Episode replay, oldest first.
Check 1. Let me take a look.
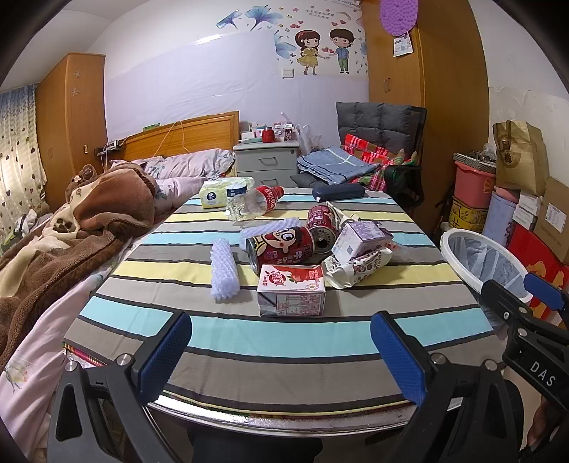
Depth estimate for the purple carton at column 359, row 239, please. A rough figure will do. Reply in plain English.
Looks like 0.25 metres.
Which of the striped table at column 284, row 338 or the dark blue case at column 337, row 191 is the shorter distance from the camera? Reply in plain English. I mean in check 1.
The closer one is the striped table.
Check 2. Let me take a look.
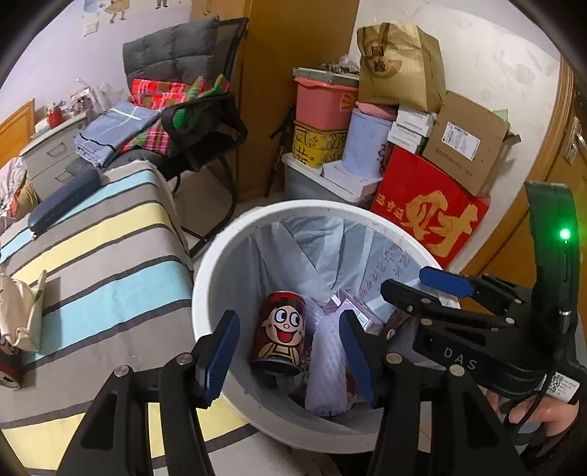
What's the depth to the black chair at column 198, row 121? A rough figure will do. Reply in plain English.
Its depth is about 0.52 metres.
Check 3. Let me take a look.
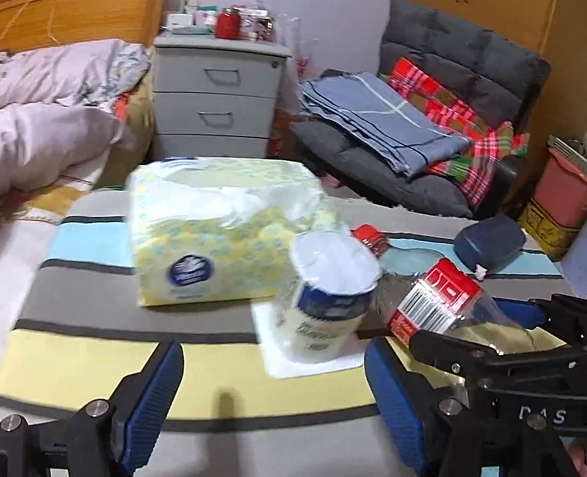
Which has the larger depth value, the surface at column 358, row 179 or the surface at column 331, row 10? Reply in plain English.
The surface at column 331, row 10 is farther.
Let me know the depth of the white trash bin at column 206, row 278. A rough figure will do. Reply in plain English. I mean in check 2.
It's roughly 0.16 metres from the lens.
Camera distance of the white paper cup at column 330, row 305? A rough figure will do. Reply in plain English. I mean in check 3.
About 0.14 metres from the camera.
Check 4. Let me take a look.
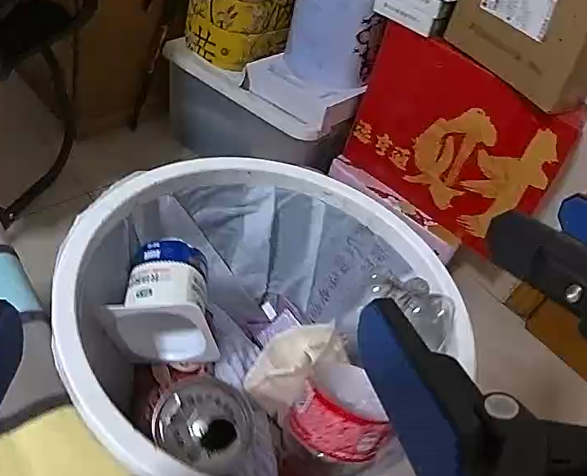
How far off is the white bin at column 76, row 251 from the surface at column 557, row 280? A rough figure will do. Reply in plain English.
Close to 0.22 metres.
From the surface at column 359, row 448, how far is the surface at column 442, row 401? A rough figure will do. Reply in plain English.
About 0.20 metres apart.
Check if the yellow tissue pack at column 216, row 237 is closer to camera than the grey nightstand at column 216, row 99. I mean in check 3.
yes
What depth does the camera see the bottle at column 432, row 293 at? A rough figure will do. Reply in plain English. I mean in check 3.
Roughly 0.16 metres.
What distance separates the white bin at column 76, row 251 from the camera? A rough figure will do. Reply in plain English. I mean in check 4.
The depth is 0.25 metres.
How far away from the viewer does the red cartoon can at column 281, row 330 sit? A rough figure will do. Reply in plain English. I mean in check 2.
Maybe 0.21 metres.
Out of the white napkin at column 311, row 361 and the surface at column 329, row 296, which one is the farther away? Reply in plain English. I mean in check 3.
It would be the white napkin at column 311, row 361.
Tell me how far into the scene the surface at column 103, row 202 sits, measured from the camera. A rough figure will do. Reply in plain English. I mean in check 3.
Estimated at 0.23 metres.
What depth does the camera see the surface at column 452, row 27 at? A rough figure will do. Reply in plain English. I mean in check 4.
Estimated at 0.77 metres.
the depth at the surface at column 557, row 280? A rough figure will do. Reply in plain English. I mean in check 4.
That's 0.13 metres.
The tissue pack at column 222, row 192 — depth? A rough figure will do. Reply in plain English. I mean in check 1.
About 0.50 metres from the camera.
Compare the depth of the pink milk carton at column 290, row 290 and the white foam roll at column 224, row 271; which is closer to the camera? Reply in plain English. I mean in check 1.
Looks like the pink milk carton.
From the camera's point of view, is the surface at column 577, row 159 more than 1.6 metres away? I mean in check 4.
no
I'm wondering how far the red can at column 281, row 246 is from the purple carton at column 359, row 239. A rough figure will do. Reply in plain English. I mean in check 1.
approx 0.10 metres
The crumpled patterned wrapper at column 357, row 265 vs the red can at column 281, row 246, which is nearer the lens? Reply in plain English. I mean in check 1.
The closer one is the crumpled patterned wrapper.
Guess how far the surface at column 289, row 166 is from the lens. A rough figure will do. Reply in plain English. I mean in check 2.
The camera is 0.94 metres from the surface at column 289, row 166.
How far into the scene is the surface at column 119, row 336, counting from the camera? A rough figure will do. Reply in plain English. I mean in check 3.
Around 0.15 metres.
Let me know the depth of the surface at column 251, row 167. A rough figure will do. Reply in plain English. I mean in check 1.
1.26 metres.
